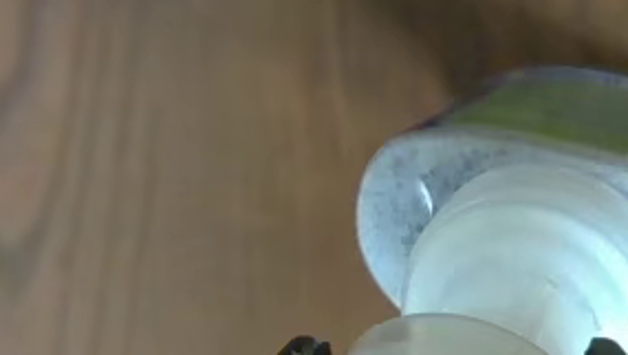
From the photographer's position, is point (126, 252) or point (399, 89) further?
point (126, 252)

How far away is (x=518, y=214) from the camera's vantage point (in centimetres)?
10.5

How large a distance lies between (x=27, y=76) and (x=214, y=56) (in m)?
0.10

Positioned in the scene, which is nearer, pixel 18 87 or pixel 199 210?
pixel 199 210

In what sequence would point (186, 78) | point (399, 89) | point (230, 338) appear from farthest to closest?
point (230, 338)
point (186, 78)
point (399, 89)

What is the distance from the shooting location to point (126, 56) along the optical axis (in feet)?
1.00

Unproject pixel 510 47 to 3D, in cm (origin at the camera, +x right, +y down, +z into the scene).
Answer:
(6.6, -4.3, 23.0)

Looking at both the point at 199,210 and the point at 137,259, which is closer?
the point at 199,210

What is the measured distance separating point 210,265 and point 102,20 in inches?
4.30

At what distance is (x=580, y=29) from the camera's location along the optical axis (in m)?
0.22

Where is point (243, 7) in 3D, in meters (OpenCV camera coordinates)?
(-0.025, -0.064, 0.274)

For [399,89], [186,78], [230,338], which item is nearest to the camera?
[399,89]

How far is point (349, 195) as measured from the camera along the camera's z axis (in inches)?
10.82

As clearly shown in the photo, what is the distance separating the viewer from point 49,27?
0.32 metres

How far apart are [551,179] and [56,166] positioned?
0.27m

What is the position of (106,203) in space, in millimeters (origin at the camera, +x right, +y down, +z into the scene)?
(-87, 11, 332)

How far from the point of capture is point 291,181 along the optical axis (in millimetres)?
285

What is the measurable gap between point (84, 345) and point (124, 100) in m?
0.12

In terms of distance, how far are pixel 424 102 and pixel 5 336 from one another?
253mm

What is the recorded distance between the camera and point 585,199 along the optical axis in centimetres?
10.7

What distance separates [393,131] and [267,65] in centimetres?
5.5

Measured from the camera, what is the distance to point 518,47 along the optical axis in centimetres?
22.9

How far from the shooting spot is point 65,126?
1.086 ft
